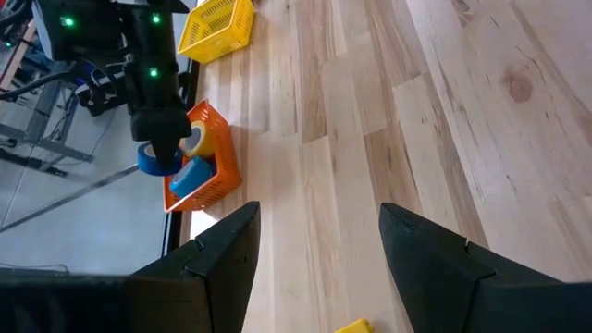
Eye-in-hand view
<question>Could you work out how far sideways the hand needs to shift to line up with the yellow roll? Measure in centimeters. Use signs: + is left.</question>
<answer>15.9</answer>
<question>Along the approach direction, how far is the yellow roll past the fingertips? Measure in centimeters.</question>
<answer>33.2</answer>
